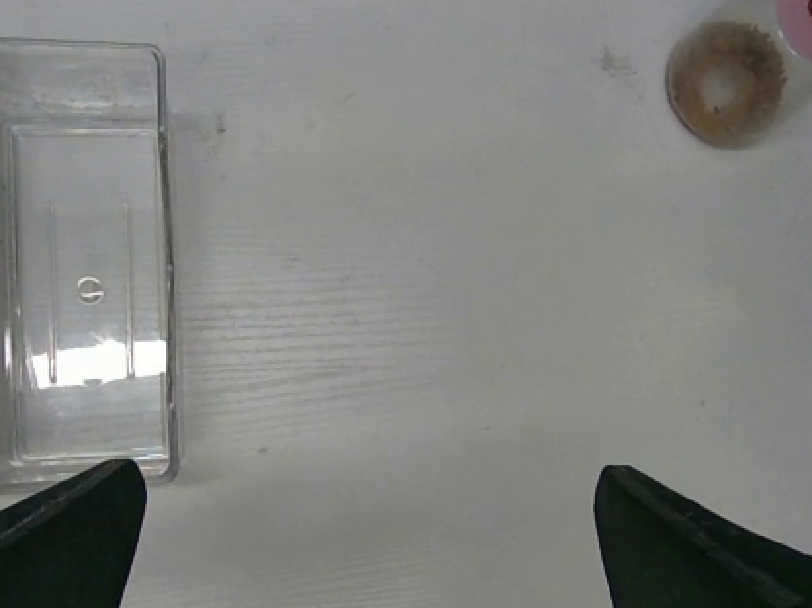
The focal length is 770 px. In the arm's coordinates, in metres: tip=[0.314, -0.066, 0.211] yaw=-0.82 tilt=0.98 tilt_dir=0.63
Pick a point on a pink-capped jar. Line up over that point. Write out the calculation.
Pink-capped jar: at (781, 42)
Going straight down, the gripper lands at: (305, 465)
Error right in the picture ≈ 0.184 m
Error up in the picture ≈ 0.172 m
Picture right, in the arm's axes = (cos(yaw), sin(yaw)) = (cos(-0.82), sin(-0.82)) = (0.682, -0.731)
Picture up, in the arm's axes = (-sin(yaw), cos(yaw)) = (0.731, 0.682)
Move = error right · picture right + error up · picture up = 0.184 · (0.682, -0.731) + 0.172 · (0.731, 0.682) = (0.251, -0.017) m
Goal = tip + move = (0.314, -0.066) + (0.251, -0.017) = (0.565, -0.083) m
Distance to move = √(0.251² + (-0.017)²) = 0.252 m
Already lined up (within 0.02 m)? 0.252 ≥ 0.02, so no
